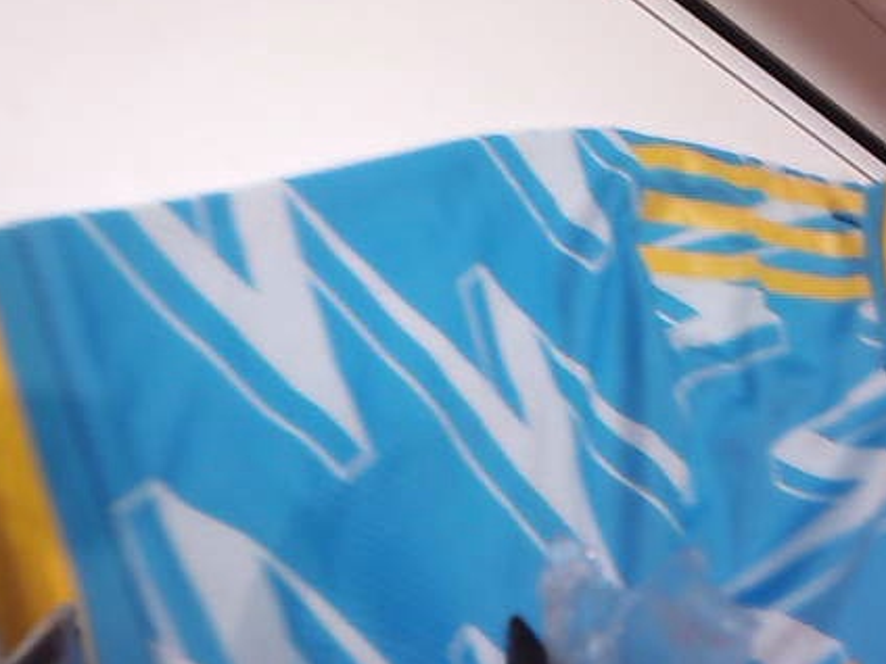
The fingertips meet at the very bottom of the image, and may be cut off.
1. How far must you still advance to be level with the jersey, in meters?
0.118 m
